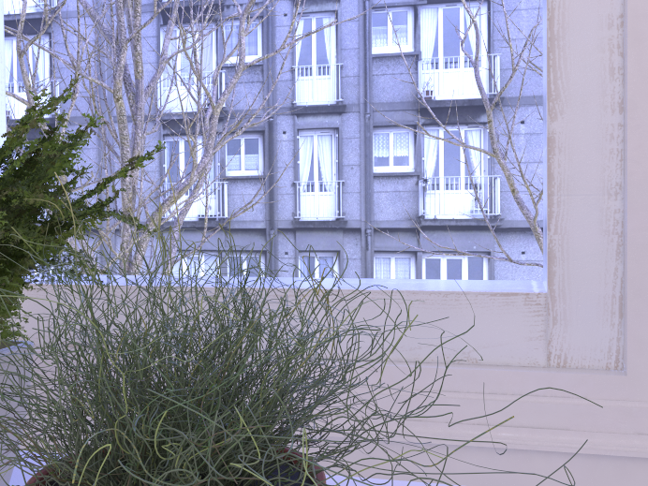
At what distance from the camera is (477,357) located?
1.26 m

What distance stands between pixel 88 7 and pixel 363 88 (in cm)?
177

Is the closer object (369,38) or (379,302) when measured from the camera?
(379,302)

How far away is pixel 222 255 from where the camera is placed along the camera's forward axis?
15.9ft

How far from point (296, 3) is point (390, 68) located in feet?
2.18

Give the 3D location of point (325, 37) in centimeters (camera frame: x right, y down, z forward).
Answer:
(1, -115, 464)

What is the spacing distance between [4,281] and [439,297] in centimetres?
67

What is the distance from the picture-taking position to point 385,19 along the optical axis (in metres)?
4.56

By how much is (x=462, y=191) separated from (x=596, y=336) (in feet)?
10.9

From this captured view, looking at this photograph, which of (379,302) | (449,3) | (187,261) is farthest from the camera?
(187,261)

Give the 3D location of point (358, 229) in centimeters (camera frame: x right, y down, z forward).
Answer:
(19, -7, 465)

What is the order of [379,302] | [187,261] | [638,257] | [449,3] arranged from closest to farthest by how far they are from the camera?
[638,257], [379,302], [449,3], [187,261]

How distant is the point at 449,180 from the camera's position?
4.53 metres

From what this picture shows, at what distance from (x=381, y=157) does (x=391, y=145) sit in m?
0.09

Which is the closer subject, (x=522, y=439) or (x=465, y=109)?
(x=522, y=439)

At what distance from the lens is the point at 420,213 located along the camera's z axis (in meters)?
4.57

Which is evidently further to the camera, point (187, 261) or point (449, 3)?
point (187, 261)

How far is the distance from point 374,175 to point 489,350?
341cm

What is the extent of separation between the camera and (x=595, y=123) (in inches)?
47.4

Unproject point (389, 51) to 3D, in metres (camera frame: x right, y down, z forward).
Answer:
(0.36, -1.05, 4.56)

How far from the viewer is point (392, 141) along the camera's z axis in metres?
4.58

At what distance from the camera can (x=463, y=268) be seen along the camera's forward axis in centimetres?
453

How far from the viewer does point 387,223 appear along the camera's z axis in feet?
15.1
